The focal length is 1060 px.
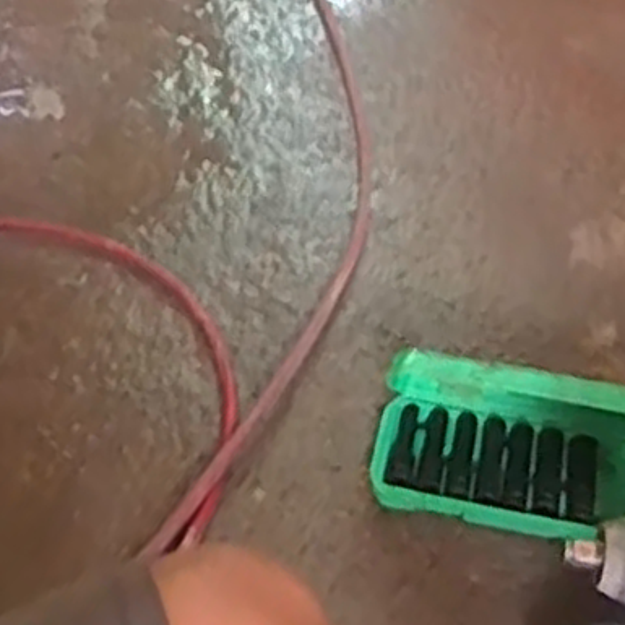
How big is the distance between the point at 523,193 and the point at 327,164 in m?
0.217

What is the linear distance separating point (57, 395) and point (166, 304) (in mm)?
130

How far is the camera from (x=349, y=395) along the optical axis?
94.3 centimetres

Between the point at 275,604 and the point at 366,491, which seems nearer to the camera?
the point at 275,604

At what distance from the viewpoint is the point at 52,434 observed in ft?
2.995

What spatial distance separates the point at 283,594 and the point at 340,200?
0.758 metres

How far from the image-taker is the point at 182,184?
3.664 feet

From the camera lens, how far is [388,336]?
98.6cm

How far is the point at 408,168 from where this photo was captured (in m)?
1.152

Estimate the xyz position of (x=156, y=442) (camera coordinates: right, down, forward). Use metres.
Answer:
(-0.128, 0.106, 0.917)

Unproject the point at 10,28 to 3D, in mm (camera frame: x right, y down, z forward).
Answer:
(-369, -349, 1308)

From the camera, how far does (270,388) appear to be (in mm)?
940

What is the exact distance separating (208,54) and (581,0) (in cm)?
51.5

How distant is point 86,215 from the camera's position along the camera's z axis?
1.089 metres

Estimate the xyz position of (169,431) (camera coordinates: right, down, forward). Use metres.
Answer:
(-0.118, 0.097, 0.923)

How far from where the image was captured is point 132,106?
1.203 meters

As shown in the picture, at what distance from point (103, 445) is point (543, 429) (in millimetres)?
366

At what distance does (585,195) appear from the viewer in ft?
3.733

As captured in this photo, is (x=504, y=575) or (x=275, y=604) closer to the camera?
(x=275, y=604)

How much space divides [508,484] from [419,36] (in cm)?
64.5
